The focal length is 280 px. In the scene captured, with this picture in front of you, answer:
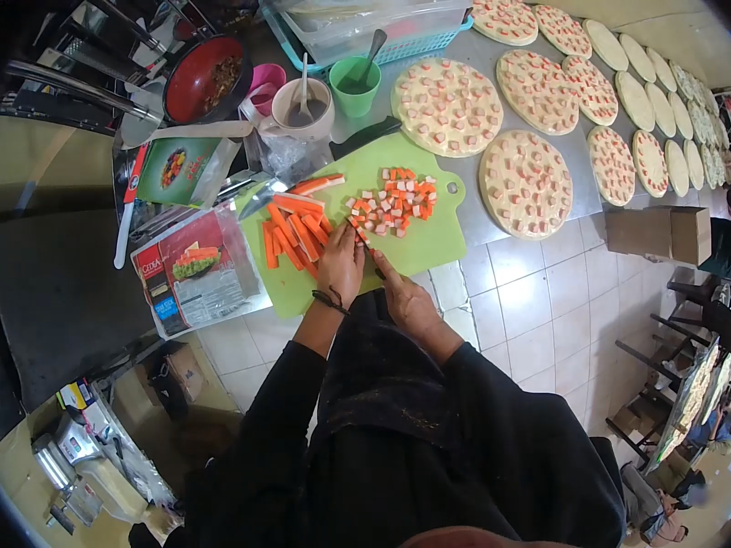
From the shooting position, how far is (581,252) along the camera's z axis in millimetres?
1187

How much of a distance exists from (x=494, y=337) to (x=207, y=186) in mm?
1345

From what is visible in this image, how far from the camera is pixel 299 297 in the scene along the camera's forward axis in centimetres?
47.5

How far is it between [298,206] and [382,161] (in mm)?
154

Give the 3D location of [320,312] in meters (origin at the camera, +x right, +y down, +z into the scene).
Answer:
(-0.062, 0.054, 0.384)

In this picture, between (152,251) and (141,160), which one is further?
(152,251)

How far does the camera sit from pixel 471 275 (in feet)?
3.996

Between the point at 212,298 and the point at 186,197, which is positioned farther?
the point at 212,298

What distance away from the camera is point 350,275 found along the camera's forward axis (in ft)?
1.294

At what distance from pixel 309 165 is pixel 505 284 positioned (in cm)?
110.8

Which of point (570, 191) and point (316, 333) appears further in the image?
point (570, 191)

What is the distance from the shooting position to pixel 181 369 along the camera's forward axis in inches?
44.63

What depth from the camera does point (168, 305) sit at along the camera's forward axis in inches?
17.14

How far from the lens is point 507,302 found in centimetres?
123.5

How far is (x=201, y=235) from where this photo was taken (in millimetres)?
422

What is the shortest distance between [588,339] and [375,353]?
4.906 ft

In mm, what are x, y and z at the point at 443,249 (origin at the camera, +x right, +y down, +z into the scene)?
(131, -42, 460)

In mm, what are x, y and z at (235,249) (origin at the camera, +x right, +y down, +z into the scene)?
(-226, -45, 449)

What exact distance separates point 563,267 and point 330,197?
4.367ft

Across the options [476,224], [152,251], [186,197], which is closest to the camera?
[186,197]

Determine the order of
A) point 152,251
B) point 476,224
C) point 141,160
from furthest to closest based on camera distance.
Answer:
point 476,224 > point 152,251 > point 141,160

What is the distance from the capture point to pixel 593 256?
46.89 inches

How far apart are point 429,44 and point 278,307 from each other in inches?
21.46
